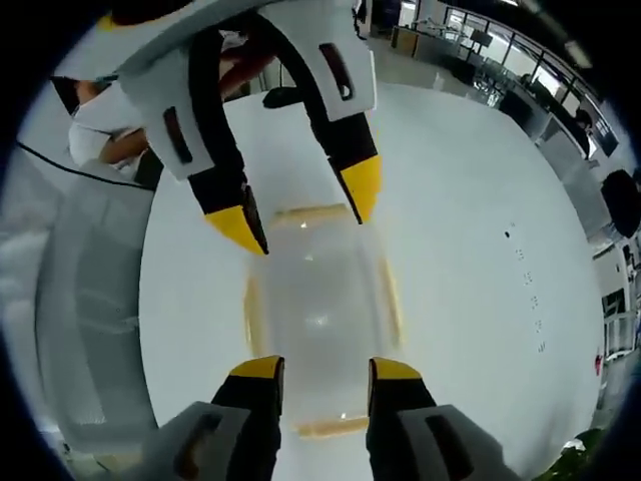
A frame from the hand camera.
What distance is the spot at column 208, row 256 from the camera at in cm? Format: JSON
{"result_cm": 24.4}
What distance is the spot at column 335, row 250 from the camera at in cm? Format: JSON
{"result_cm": 24.4}
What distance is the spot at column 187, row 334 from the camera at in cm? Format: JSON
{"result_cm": 20.7}
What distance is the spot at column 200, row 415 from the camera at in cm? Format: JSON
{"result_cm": 4.2}
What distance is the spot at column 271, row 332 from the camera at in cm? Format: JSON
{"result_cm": 21.1}
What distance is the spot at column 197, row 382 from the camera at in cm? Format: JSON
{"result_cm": 18.6}
